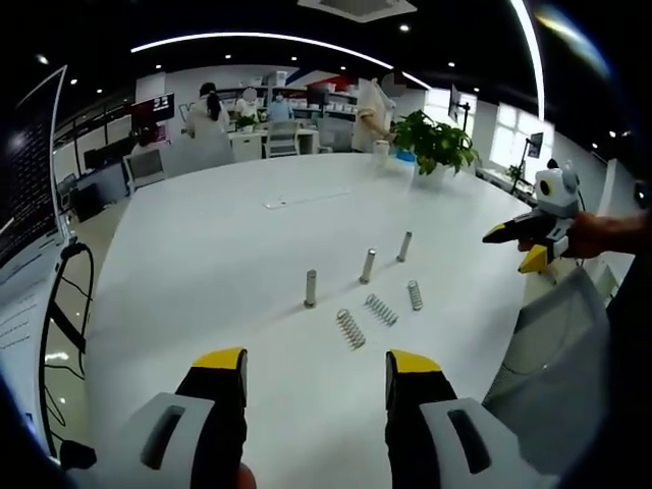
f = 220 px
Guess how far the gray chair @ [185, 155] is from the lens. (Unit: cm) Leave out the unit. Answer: 94.0
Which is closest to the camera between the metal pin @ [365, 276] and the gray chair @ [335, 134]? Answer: metal pin
